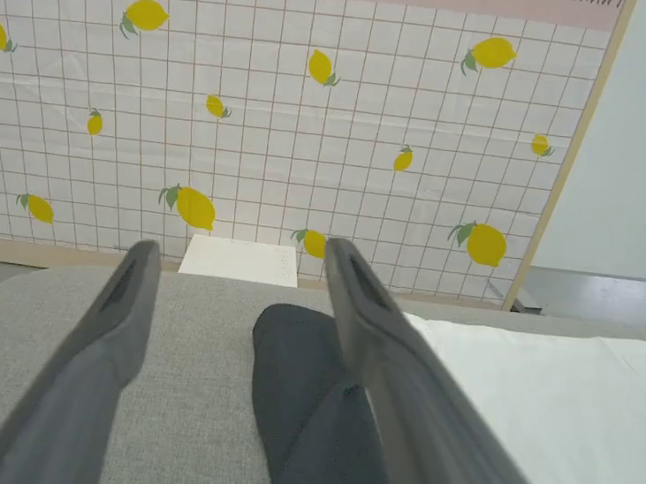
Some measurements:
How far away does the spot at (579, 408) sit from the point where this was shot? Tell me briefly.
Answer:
Approximately 31.4 centimetres.
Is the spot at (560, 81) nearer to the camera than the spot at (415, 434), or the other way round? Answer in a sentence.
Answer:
It looks like the spot at (415, 434) is nearer.
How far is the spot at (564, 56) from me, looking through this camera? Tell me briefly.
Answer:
Around 80.1 centimetres.
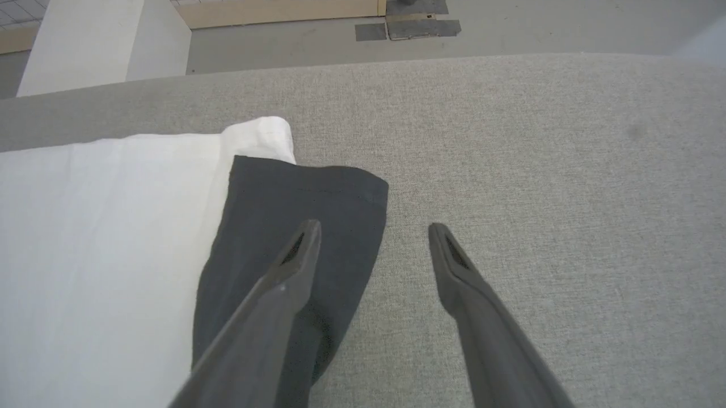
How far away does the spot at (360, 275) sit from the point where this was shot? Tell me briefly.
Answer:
Approximately 15.5 centimetres.
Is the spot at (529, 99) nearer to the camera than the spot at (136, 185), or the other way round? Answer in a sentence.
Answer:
It looks like the spot at (136, 185) is nearer.
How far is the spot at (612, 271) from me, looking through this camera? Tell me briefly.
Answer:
Around 16.1 centimetres.
